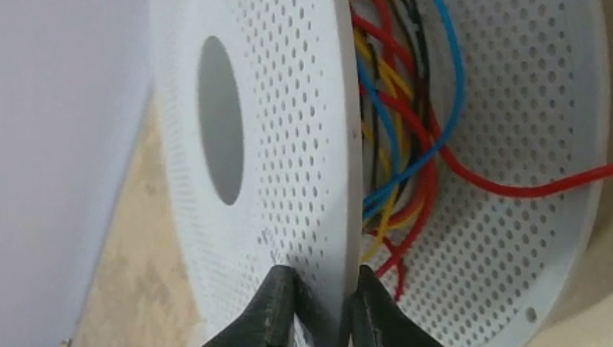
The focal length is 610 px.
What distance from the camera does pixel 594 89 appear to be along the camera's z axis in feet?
0.529

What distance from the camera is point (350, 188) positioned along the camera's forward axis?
0.384ft

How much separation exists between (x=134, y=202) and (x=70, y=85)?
0.359ft

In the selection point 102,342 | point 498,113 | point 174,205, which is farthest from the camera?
point 102,342

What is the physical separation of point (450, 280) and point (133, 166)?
1.222 feet

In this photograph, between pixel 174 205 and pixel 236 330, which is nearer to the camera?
pixel 236 330

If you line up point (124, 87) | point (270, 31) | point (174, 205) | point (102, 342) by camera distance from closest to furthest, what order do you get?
point (270, 31)
point (174, 205)
point (124, 87)
point (102, 342)

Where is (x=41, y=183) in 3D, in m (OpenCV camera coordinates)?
(-0.240, 0.010, 0.557)

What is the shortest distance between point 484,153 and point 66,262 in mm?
602

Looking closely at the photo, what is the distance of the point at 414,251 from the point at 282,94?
0.096 m

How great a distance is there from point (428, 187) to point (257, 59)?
0.078m

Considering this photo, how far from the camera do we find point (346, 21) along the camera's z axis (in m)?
0.114

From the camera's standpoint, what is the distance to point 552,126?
0.171 metres

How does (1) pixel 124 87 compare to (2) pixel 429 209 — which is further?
(1) pixel 124 87

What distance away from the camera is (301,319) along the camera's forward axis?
141mm

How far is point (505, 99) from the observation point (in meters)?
0.181

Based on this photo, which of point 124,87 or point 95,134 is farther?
point 95,134

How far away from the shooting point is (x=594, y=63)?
161 mm

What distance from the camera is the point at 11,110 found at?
0.475 meters

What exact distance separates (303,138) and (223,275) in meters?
0.090

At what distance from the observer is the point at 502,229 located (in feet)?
0.603

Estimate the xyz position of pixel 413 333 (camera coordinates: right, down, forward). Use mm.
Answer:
(18, 26, 97)

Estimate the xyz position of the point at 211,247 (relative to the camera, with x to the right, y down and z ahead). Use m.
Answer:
(-0.034, 0.026, 0.215)
